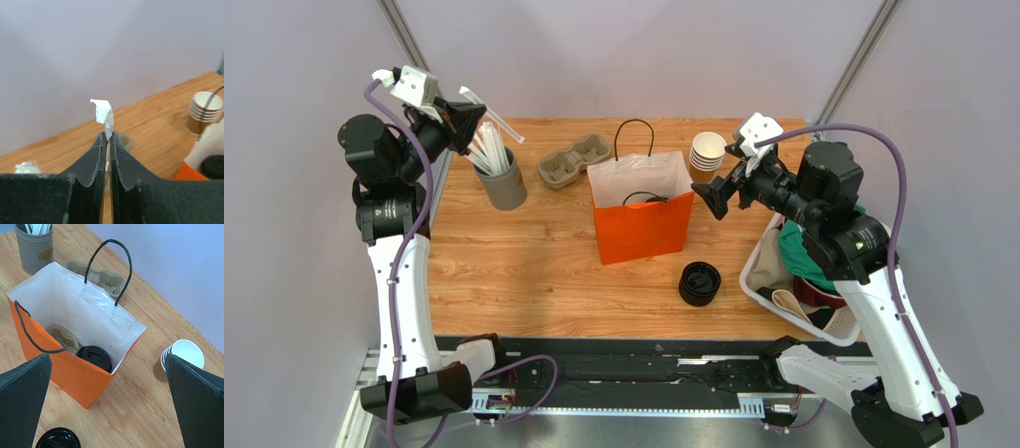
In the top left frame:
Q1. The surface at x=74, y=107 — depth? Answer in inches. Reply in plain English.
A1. The camera is separated from the surface at x=74, y=107 by 28.0 in.

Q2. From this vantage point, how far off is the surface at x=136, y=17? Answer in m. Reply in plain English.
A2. From the lens, the surface at x=136, y=17 is about 0.611 m away.

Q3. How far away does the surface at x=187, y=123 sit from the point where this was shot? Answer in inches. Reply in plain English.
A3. The camera sees the surface at x=187, y=123 at a depth of 28.6 in.

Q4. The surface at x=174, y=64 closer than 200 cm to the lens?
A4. Yes.

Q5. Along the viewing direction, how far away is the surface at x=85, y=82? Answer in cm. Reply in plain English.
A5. The surface at x=85, y=82 is at a depth of 66.7 cm.

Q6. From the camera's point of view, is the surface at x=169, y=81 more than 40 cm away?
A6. Yes.

